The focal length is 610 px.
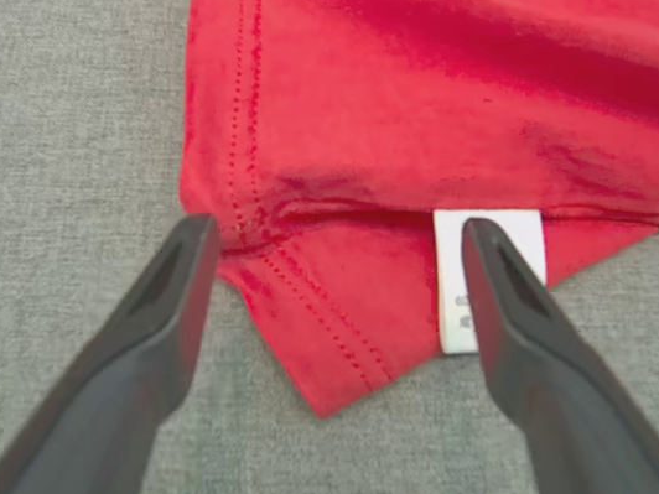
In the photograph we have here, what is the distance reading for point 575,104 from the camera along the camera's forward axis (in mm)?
152

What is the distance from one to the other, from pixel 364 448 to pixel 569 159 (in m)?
0.084

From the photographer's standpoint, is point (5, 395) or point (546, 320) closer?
point (546, 320)

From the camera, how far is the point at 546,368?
7.7cm

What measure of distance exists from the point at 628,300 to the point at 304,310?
0.083 meters

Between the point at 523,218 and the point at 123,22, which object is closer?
the point at 523,218

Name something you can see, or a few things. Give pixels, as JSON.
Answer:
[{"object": "white label", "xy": [452, 316]}]

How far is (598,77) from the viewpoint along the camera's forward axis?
0.485 ft

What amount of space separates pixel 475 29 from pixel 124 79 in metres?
0.095

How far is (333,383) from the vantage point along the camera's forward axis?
130 mm

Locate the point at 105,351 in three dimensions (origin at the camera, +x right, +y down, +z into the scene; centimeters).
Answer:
(-2.8, 1.3, 7.7)

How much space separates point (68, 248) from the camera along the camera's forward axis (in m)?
0.146

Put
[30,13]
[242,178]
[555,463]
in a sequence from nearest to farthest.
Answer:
[555,463], [242,178], [30,13]

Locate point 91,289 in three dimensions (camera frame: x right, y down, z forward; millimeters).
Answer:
(-56, 10, 143)

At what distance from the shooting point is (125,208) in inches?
5.93

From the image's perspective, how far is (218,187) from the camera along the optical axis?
132 mm

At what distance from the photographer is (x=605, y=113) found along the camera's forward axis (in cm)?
15.2

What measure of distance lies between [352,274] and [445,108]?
0.047 meters
